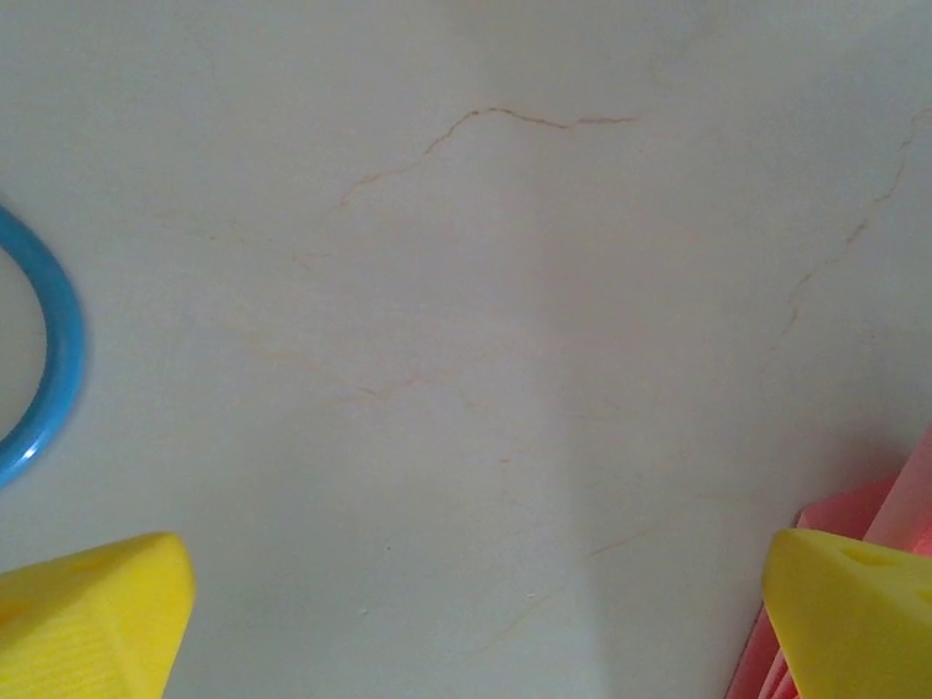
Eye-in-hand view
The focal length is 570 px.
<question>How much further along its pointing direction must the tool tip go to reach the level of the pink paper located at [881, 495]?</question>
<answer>0.121 meters</answer>
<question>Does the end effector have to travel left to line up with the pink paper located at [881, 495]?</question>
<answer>no</answer>
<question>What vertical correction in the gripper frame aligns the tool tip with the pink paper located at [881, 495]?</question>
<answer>0.088 meters down</answer>
